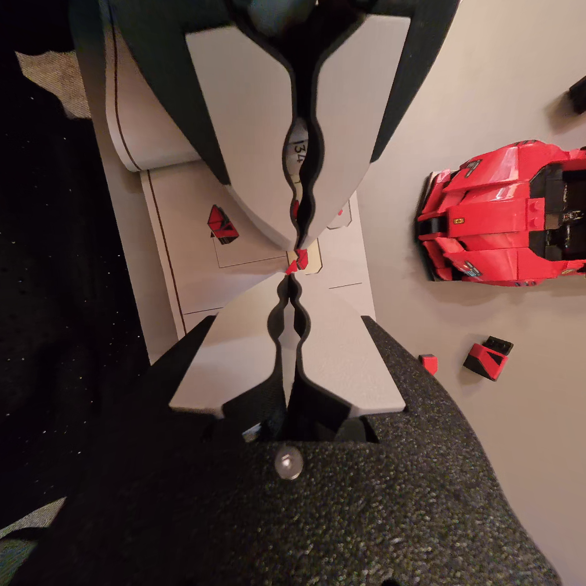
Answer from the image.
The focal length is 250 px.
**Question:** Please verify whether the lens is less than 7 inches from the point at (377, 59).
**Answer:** Yes

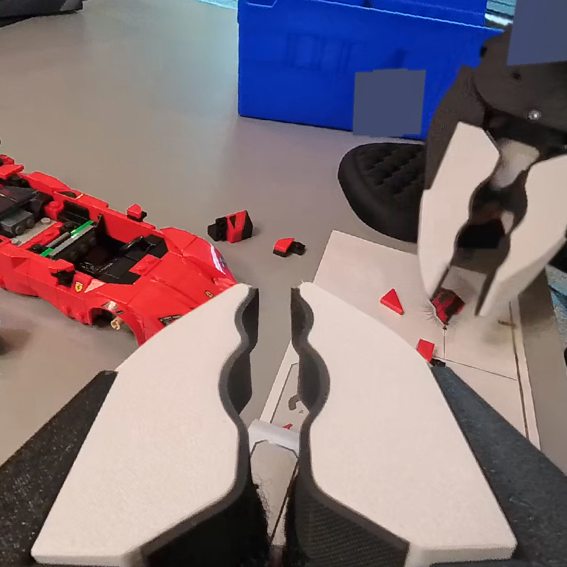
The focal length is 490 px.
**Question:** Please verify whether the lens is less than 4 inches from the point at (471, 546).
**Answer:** Yes

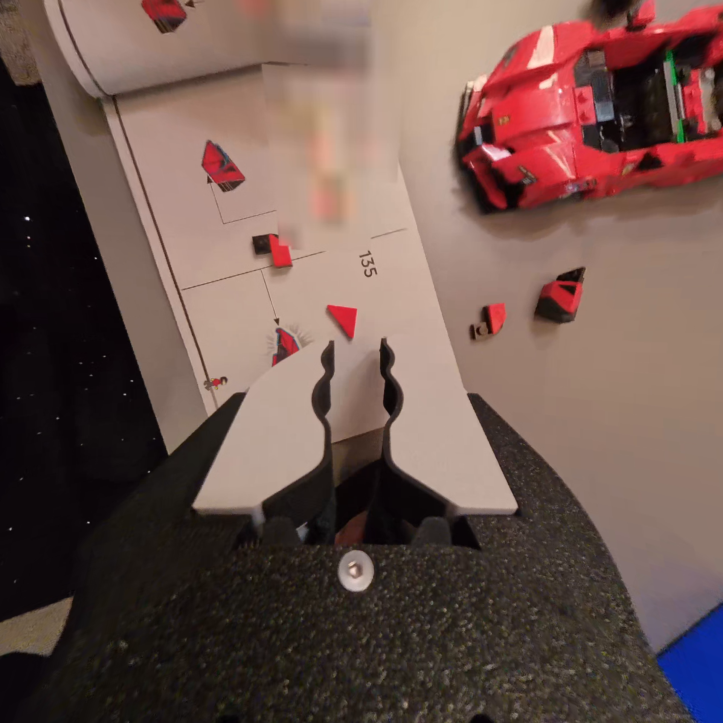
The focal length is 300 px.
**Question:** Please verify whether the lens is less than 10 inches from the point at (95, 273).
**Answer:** Yes

